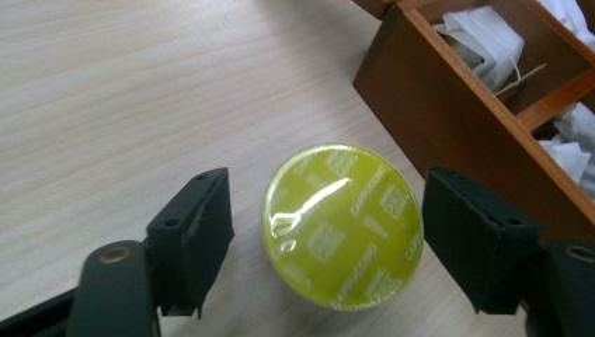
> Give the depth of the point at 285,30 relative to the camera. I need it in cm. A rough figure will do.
approx. 17 centimeters
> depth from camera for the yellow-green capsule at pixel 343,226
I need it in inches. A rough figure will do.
approx. 4 inches
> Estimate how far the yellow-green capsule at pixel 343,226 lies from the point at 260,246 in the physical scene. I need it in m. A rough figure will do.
approx. 0.04 meters
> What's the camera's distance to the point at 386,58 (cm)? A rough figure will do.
approx. 13 centimeters
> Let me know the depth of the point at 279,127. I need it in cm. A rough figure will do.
approx. 15 centimeters
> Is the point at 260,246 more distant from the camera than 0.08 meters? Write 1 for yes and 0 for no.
1
